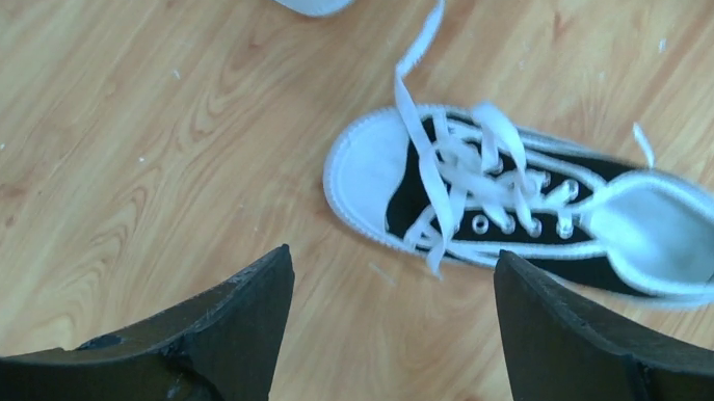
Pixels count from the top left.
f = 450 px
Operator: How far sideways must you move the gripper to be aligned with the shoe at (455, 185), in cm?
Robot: 3.3 centimetres to the right.
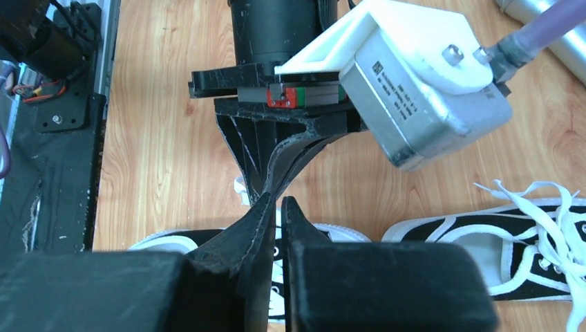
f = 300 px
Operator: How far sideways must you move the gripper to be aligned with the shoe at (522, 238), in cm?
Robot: 19.4 centimetres to the right.
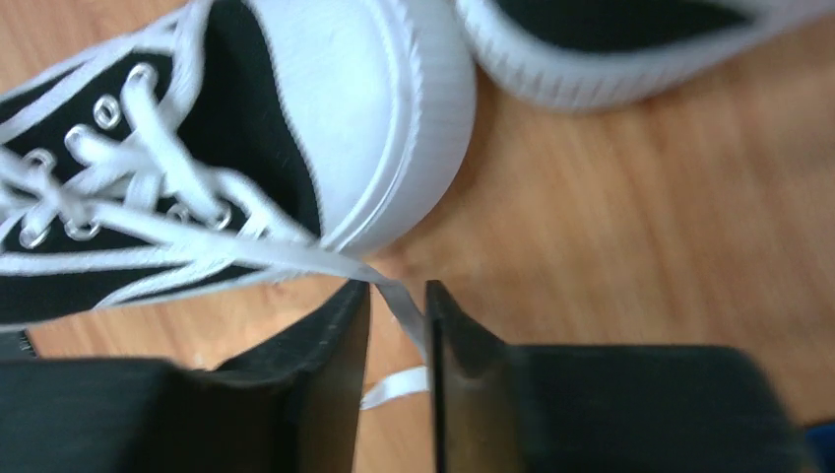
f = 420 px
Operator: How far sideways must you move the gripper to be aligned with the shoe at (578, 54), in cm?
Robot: 3.9 centimetres to the right.
